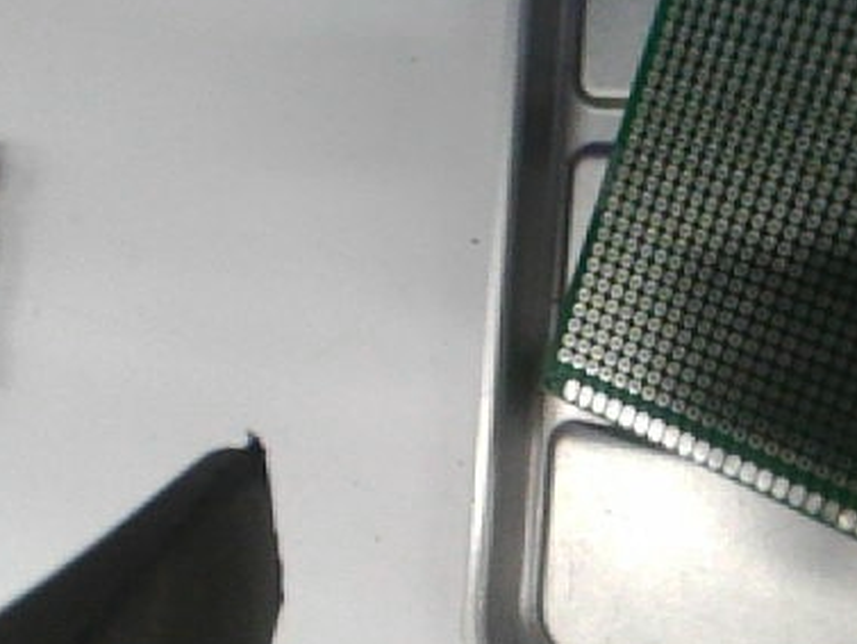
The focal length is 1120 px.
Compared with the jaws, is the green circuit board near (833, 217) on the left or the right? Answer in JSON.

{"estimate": "right"}

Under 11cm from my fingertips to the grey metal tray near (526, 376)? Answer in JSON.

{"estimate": true}

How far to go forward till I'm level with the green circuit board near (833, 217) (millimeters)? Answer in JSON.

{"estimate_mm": 53}

